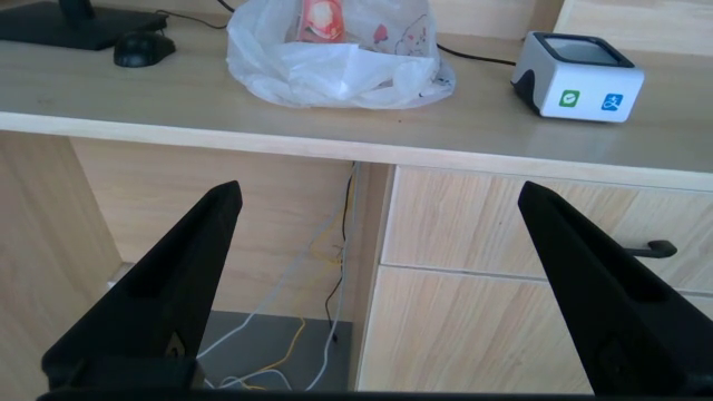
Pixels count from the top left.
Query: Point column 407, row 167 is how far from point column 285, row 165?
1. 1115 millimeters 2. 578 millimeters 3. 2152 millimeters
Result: 2.
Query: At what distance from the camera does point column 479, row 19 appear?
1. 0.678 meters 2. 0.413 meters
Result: 1.
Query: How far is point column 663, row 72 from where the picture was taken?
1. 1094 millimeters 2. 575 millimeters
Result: 2.
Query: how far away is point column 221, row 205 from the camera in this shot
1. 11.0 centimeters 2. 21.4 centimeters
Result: 1.
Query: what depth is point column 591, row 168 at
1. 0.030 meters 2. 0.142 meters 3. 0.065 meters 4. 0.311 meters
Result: 4.
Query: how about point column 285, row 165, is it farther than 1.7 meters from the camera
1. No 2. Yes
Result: 1.
